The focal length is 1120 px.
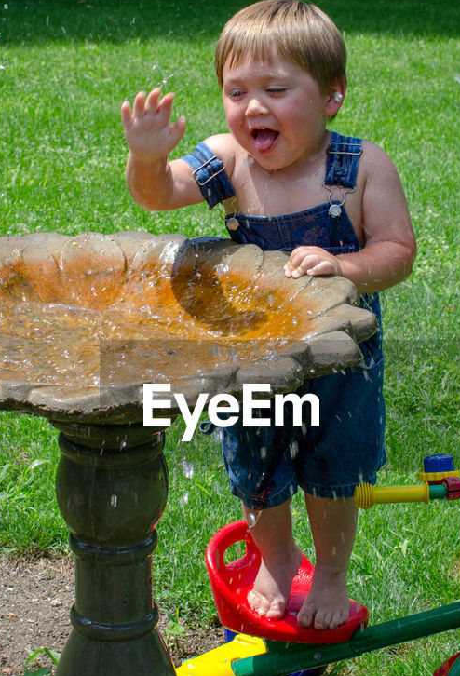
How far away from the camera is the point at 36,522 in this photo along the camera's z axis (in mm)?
3186

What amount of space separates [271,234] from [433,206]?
12.3 ft

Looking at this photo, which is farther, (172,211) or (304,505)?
(172,211)

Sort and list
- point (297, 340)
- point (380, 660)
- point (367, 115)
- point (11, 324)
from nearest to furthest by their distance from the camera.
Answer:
point (297, 340) < point (11, 324) < point (380, 660) < point (367, 115)

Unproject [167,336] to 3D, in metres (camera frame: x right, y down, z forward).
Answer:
(-0.12, 0.00, 2.19)

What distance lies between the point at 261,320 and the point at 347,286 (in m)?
0.18

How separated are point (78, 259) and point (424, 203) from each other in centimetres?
397

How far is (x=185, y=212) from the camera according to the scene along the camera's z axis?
575 cm

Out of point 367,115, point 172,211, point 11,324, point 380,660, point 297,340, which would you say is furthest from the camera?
point 367,115

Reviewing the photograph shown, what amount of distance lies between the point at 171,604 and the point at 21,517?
0.57 meters

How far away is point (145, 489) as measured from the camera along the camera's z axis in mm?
1963

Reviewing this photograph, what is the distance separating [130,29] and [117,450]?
9474mm

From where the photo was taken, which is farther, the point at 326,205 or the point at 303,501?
the point at 303,501

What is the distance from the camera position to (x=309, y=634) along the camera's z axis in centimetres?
236

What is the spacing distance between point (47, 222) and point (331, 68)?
3176 mm

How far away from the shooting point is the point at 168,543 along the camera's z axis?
10.2ft

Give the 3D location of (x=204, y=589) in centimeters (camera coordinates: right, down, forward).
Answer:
(-7, 67, 295)

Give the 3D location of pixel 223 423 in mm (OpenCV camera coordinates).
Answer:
(-13, 164, 2144)

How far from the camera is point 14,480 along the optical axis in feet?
11.2

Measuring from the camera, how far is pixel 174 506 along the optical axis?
10.8ft

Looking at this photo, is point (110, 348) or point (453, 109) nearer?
point (110, 348)

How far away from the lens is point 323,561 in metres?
2.45

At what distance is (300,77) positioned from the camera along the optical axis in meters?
2.31
